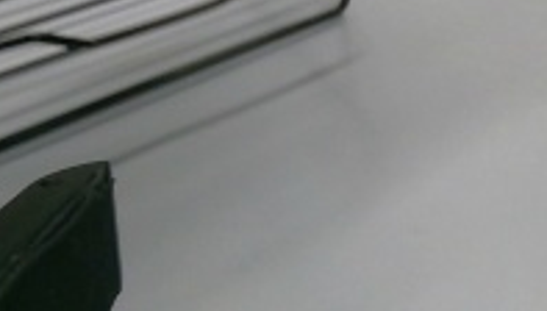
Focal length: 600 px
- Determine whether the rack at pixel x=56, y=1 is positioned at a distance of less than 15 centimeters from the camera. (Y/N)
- N
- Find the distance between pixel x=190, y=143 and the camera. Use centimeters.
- ~22 centimeters
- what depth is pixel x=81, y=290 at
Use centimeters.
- ~8 centimeters
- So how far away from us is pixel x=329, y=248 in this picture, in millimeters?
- ~202 millimeters
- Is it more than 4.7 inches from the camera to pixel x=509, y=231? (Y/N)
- Y
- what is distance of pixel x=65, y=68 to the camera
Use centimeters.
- ~24 centimeters
